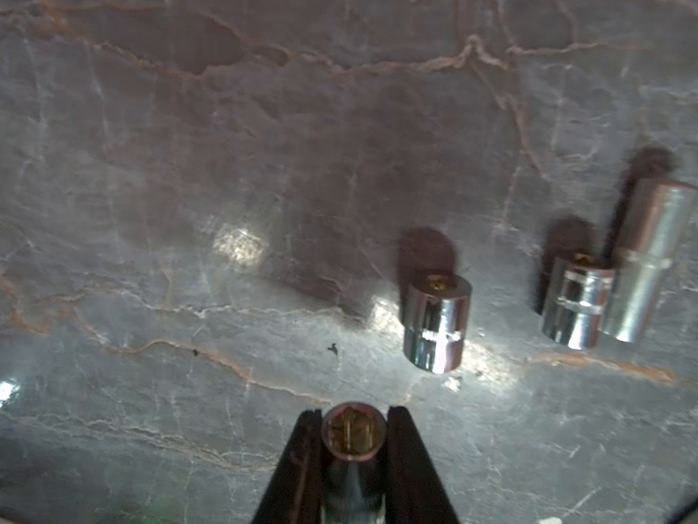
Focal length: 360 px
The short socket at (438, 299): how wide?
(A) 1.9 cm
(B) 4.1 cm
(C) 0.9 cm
(A)
